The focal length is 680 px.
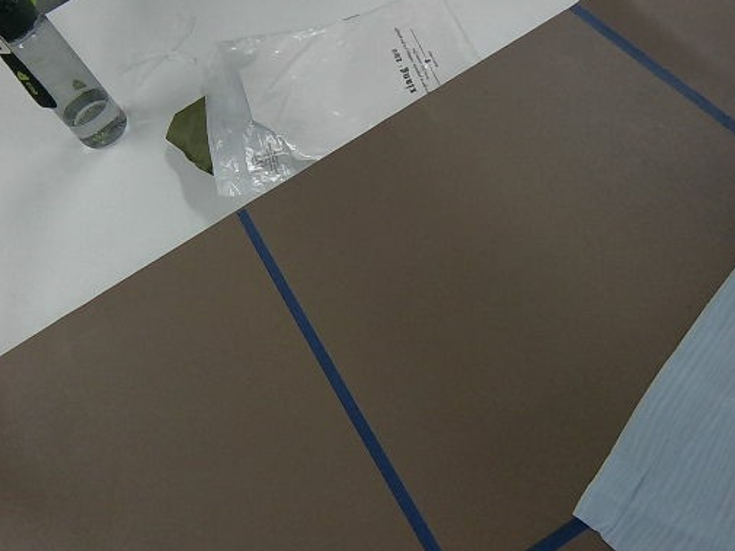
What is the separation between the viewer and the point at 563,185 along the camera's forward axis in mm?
588

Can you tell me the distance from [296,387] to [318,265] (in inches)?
4.51

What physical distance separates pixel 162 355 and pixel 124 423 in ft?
0.21

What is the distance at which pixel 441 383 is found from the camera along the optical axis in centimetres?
53.1

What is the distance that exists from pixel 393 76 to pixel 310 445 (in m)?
0.49

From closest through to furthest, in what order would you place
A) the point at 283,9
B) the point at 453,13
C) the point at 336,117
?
the point at 336,117
the point at 453,13
the point at 283,9

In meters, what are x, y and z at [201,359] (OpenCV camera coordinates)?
(-0.145, 0.073, 0.594)

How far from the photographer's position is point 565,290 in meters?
0.54

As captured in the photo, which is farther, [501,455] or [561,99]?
[561,99]

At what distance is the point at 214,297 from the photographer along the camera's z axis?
0.62 m

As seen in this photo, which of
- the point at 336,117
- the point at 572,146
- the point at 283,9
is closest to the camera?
the point at 572,146

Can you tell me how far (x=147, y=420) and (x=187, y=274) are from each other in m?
0.14

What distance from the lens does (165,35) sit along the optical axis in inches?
39.58

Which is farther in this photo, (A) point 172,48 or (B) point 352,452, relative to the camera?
(A) point 172,48

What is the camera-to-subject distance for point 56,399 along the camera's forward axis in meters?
0.61

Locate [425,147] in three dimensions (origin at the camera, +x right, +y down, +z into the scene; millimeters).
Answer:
(56, -123, 647)

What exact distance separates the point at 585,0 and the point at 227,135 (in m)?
0.42

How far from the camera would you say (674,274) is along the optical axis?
52.5 cm

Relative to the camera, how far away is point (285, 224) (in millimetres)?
643

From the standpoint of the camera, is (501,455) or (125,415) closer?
(501,455)

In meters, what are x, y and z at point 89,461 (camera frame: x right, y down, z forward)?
(-0.233, 0.156, 0.575)

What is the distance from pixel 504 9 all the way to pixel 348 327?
514 millimetres

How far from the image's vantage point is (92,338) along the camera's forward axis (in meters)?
0.64
